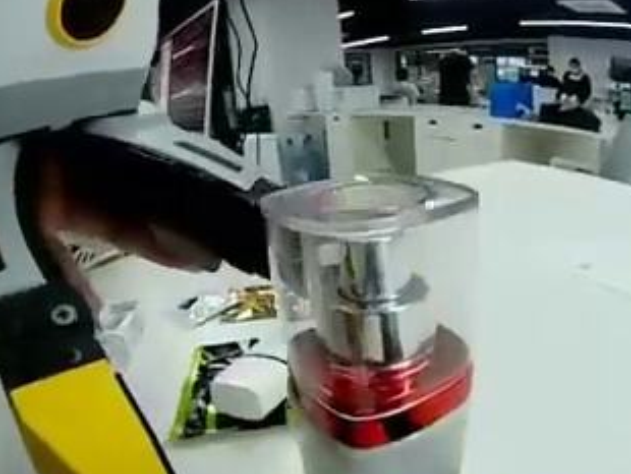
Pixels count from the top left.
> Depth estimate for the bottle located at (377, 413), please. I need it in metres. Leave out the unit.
0.081
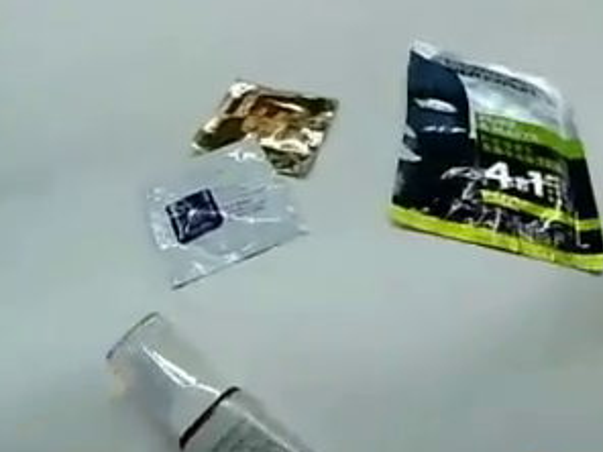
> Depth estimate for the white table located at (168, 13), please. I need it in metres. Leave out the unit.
0.316
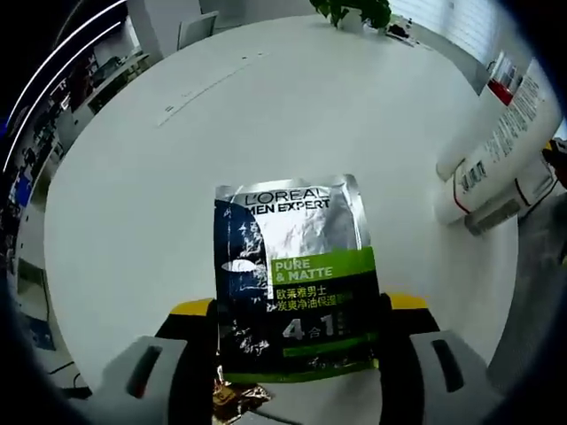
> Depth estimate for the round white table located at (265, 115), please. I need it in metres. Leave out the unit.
0.197
